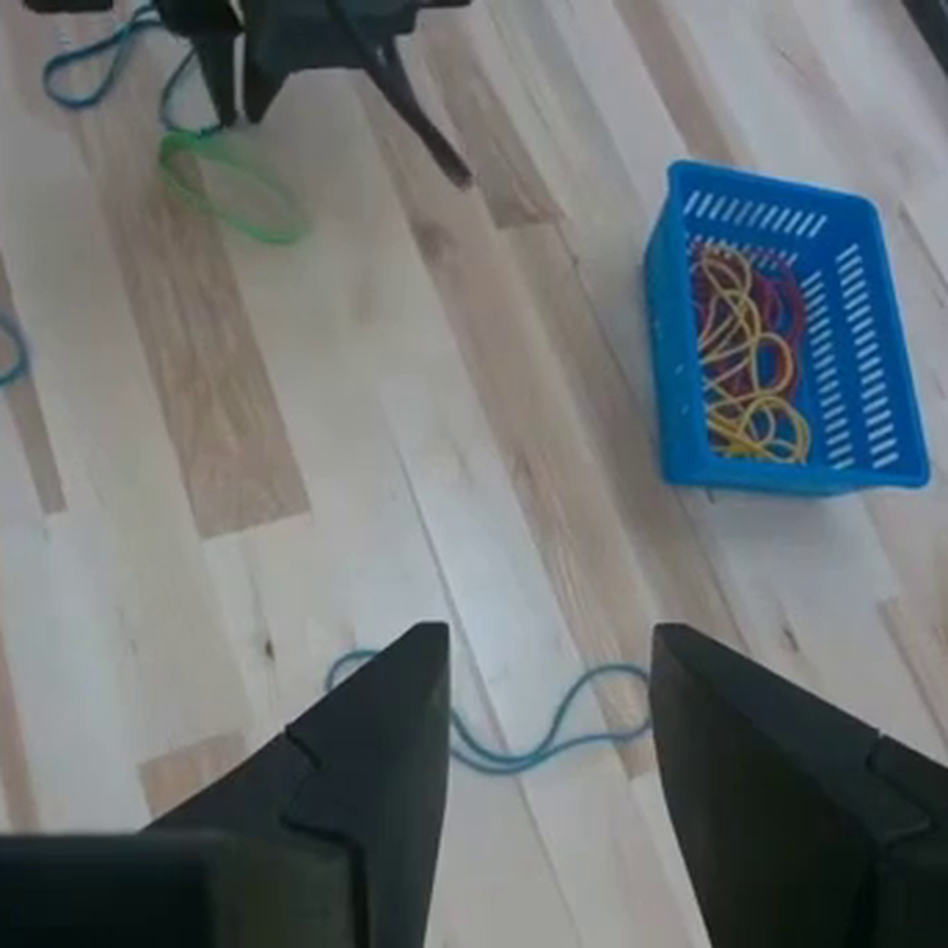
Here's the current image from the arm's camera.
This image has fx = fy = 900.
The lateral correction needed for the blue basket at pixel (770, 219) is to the right.
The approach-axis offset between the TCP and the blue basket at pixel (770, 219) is 37 cm.
